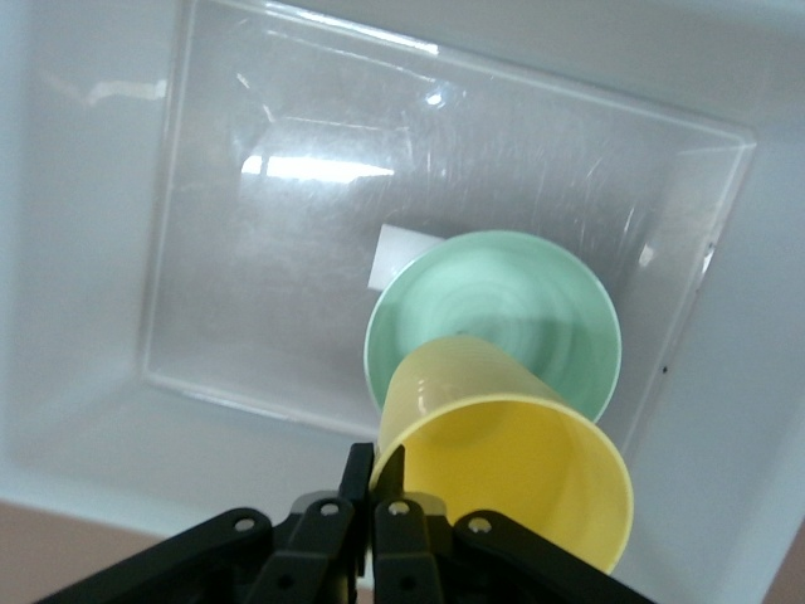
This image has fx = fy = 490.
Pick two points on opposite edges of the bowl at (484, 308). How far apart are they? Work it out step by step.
Physical size ≈ 11.9 cm
Opposite edges: (370, 319), (619, 329)
Size in the image = √((619 − 370)² + (329 − 319)²) = 249 px
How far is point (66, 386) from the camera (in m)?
0.238
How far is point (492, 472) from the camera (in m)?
0.203
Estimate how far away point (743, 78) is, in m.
0.202
